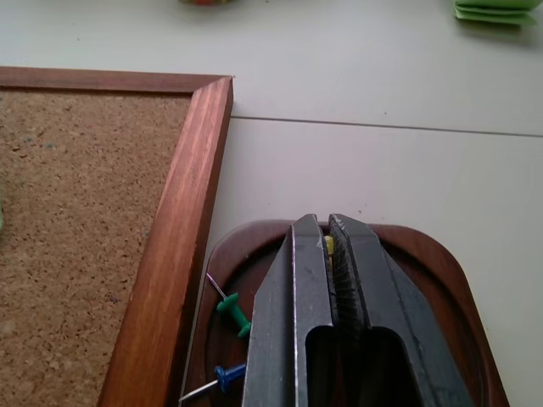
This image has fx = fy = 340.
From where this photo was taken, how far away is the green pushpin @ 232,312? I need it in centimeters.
9.9 cm.

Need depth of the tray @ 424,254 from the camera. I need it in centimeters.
11.7 cm.

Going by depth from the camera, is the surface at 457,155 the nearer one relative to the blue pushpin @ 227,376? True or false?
False.

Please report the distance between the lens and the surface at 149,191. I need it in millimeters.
135 mm.

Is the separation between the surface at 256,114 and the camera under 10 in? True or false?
True.

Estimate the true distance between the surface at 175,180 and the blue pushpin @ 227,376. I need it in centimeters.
7.9 cm.

